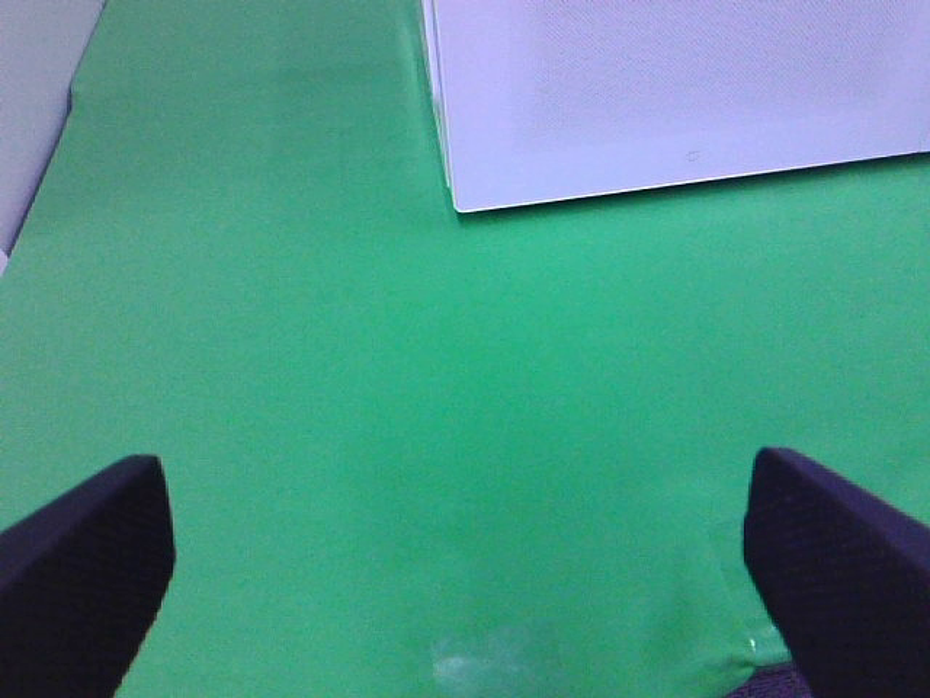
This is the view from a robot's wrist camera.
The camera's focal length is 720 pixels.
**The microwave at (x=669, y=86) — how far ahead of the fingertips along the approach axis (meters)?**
The microwave at (x=669, y=86) lies ahead of the gripper tips, along the gripper axis, by 0.41 meters.

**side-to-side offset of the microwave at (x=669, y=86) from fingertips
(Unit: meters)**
Taken left-right from the claw, the microwave at (x=669, y=86) is located 0.15 meters right.

